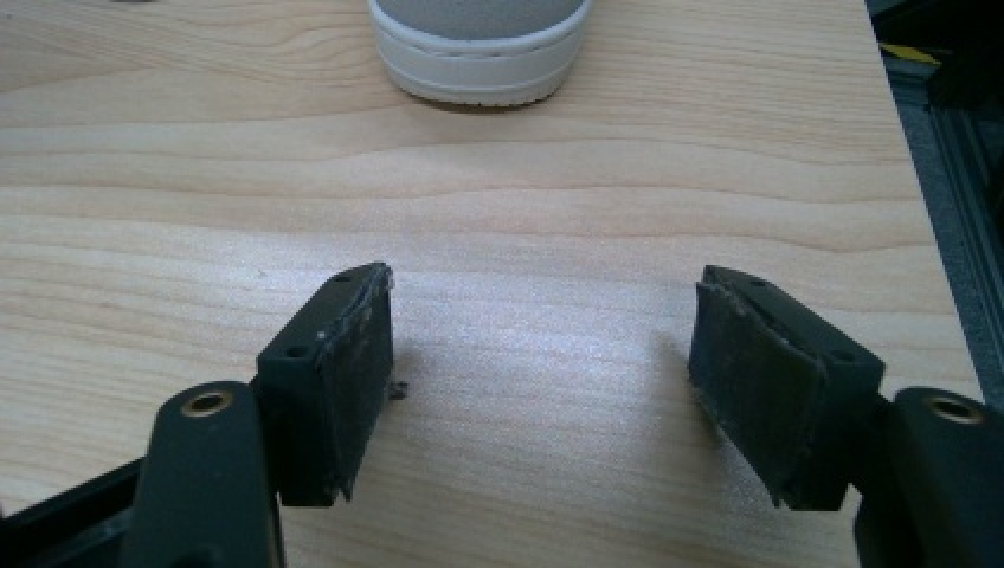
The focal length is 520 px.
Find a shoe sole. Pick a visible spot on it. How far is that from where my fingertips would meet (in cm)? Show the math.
Where the fingertips would meet: pixel (541, 313), depth ≈ 11.2 cm
Shoe sole: pixel (507, 72), depth ≈ 12.8 cm
Ahead = object depth − fingertip depth = 12.8 − 11.2 = 1.6 cm
Right of the fingertips ≈ -0.7 cm
Down from the fingertips ≈ -5.9 cm
Straight-line distance = √(ahead² + right² + down²) = √(1.6² + (-0.7)² + (-5.9)²) = 6.2 cm
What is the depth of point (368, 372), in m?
0.074
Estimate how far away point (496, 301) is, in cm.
11.4
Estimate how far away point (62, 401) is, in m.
0.103
